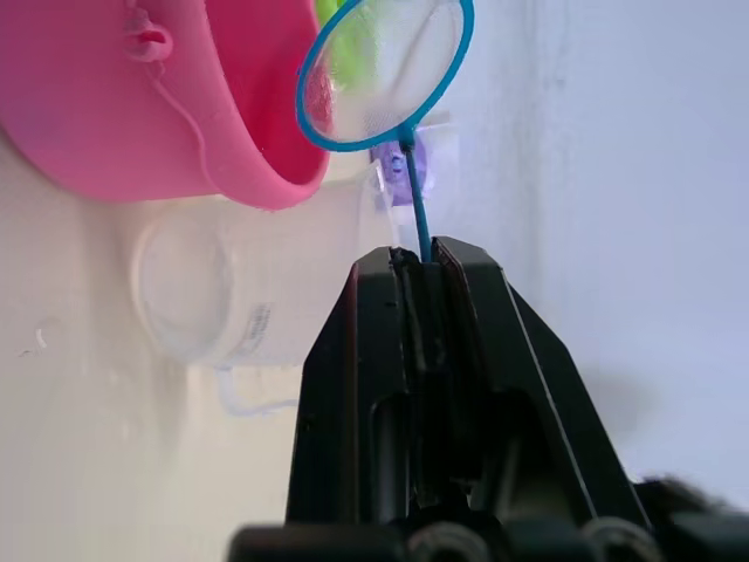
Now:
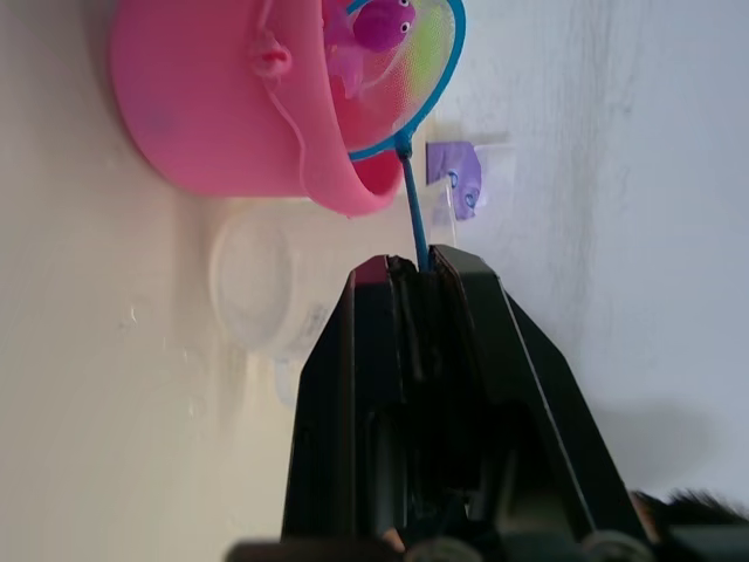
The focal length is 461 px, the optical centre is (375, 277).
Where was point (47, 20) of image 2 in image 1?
out of view
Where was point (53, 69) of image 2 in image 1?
out of view
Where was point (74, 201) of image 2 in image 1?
out of view
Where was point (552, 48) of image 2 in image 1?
[483, 24]
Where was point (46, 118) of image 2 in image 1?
out of view
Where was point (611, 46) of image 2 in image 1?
[540, 18]
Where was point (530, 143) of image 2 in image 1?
[471, 122]
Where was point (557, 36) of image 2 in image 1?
[487, 11]
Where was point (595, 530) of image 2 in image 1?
on the gripper
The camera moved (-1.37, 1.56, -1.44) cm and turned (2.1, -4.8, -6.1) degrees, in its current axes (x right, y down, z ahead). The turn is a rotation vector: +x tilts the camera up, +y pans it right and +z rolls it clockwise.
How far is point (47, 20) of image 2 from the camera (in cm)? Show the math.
Same point in image 1: out of view, so can't triangulate
Estimated depth ≈ 14.7 cm
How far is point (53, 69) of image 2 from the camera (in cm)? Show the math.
Same point in image 1: out of view, so can't triangulate
Estimated depth ≈ 14.9 cm
